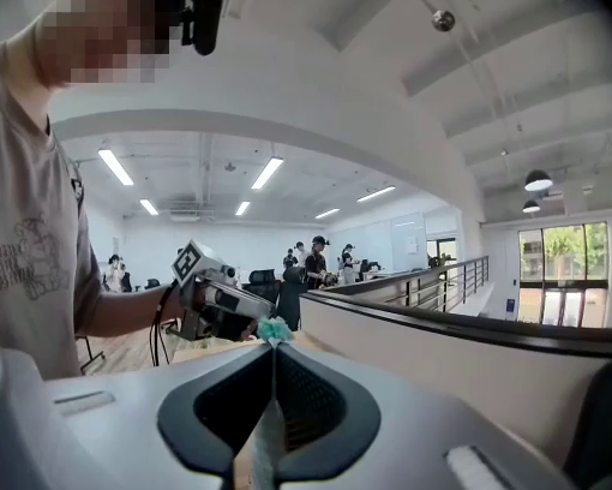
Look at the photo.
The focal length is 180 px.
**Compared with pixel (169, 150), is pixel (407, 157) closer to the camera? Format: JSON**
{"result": true}

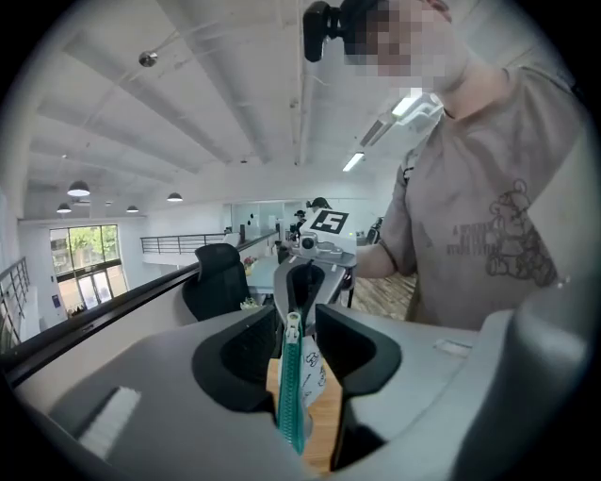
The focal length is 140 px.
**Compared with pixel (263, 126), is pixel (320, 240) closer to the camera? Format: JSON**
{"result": true}

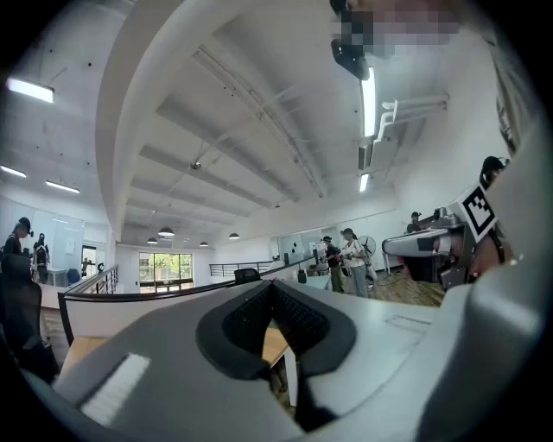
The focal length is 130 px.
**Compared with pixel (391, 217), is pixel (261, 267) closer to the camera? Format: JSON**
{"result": false}

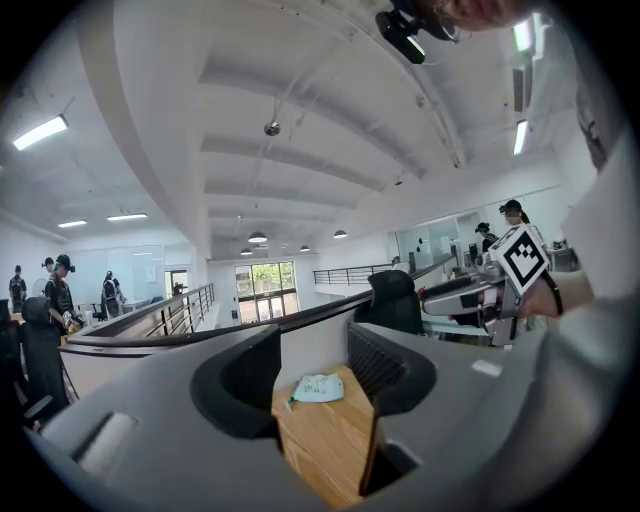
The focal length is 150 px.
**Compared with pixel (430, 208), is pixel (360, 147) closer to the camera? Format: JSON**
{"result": true}

